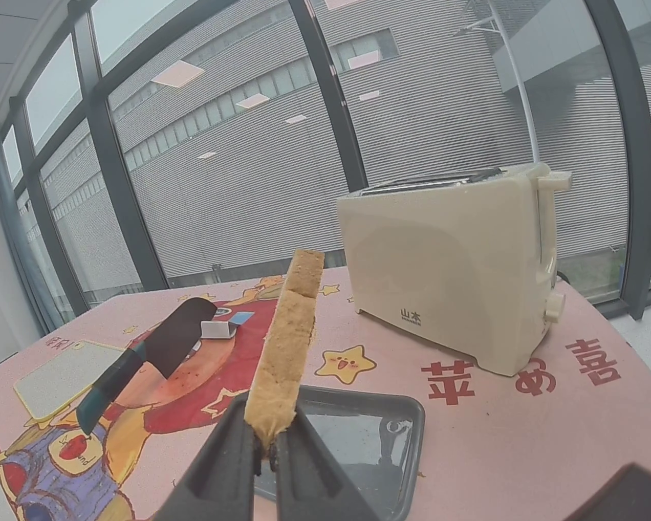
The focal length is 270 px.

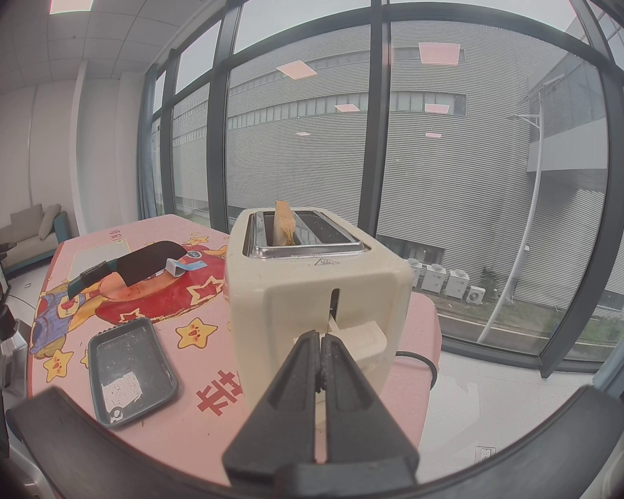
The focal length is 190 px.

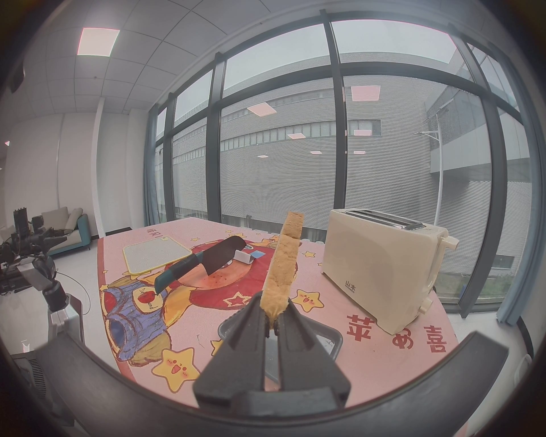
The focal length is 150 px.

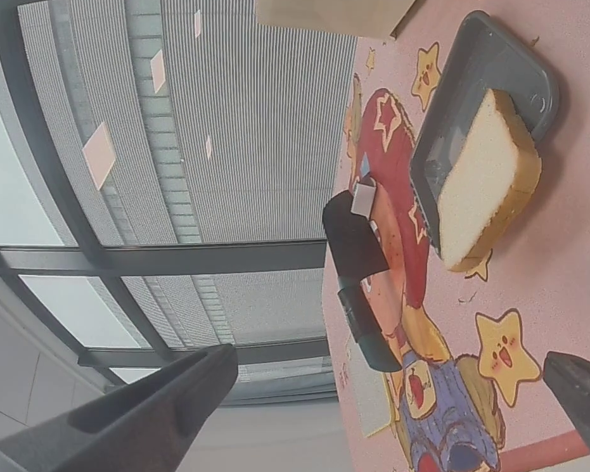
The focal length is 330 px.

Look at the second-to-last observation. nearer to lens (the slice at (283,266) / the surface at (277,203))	The slice at (283,266).
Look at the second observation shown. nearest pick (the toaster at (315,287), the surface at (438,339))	The toaster at (315,287).
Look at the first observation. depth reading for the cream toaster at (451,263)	225 mm.
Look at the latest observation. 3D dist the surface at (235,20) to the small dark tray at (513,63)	1231 mm.
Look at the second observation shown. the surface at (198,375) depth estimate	185 mm.
